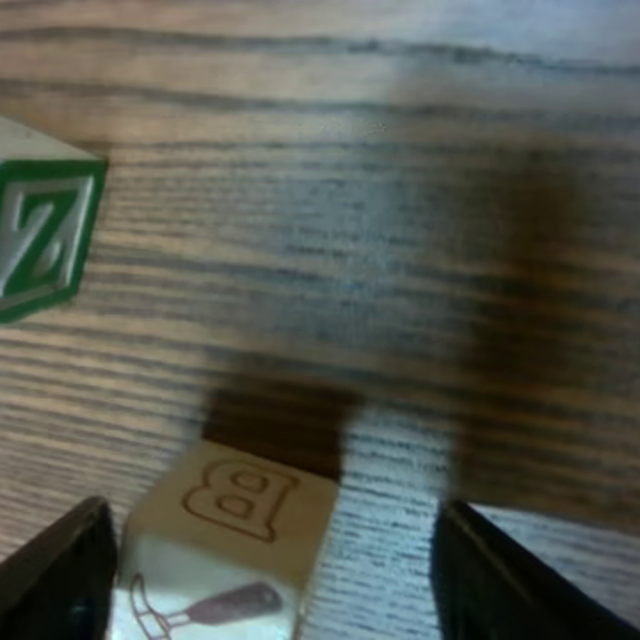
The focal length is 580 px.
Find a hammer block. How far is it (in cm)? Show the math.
Pixel: (226, 527)
Edges: (124, 530), (309, 580)
Size in pixels = sqrt((309 - 124)^2 + (580 - 530)^2) = 192 px
Physical size: about 3.0 cm
Distance = focal length * physical size / size in pixels = 580 * 3.0 / 192 = 9.1 cm
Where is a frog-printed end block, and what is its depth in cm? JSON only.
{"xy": [45, 192], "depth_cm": 9.6}
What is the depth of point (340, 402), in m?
0.11
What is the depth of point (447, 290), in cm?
9.6
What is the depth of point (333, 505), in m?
0.10
